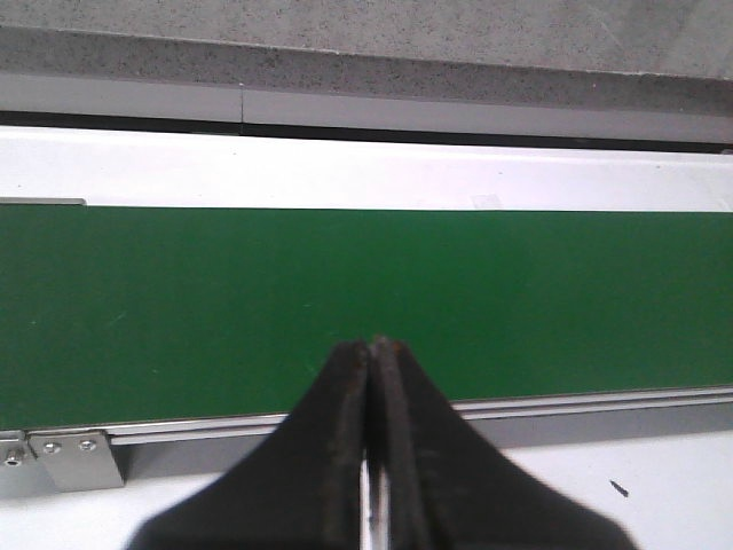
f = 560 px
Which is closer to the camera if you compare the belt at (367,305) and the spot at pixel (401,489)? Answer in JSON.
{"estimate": "spot at pixel (401,489)"}
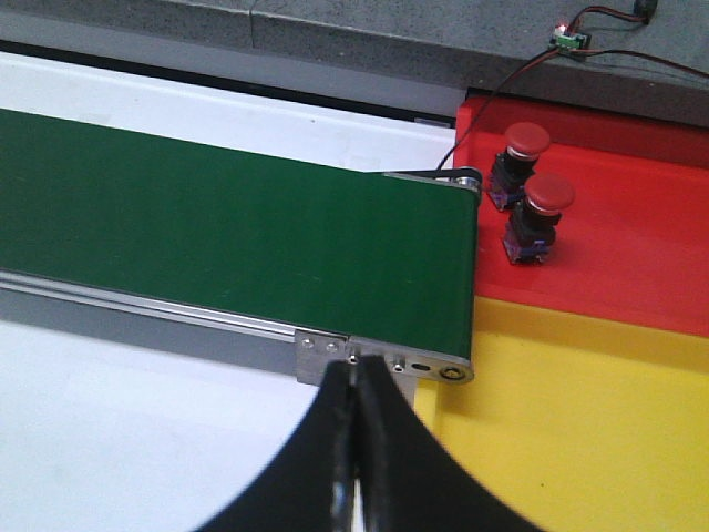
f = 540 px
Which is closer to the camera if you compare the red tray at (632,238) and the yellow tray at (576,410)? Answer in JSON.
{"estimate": "yellow tray"}
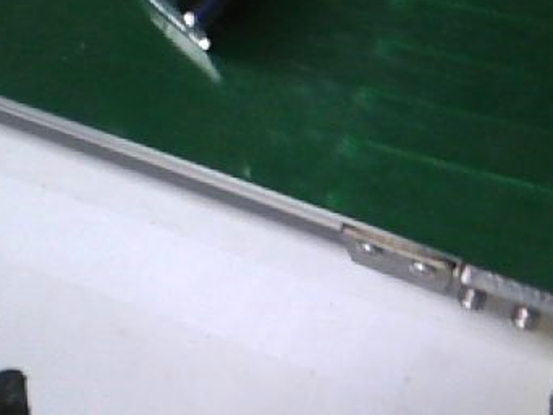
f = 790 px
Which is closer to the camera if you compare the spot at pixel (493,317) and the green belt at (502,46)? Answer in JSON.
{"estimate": "green belt at (502,46)"}
